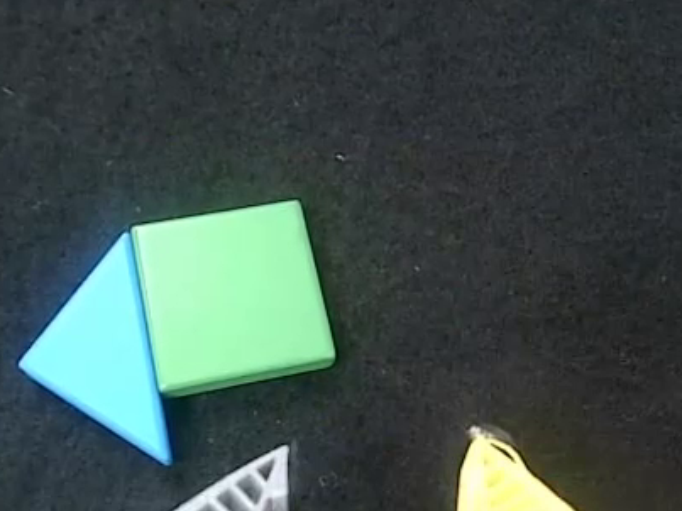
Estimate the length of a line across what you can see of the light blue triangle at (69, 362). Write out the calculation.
Physical size ≈ 2.3 cm
Edges: (25, 371), (149, 347)
Size in pixels = √((149 − 25)² + (371 − 347)²) = 126 px
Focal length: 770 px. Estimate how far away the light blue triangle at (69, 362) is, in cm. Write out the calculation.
Distance = focal length × physical size ÷ size in pixels = 770 × 2.3 ÷ 126 = 14.1 cm
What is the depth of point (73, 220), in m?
0.162
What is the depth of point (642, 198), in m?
0.178
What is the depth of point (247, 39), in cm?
17.7
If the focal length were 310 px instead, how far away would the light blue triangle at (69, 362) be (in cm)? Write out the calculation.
Distance = focal length × physical size ÷ size in pixels = 310 × 2.3 ÷ 126 = 5.7 cm
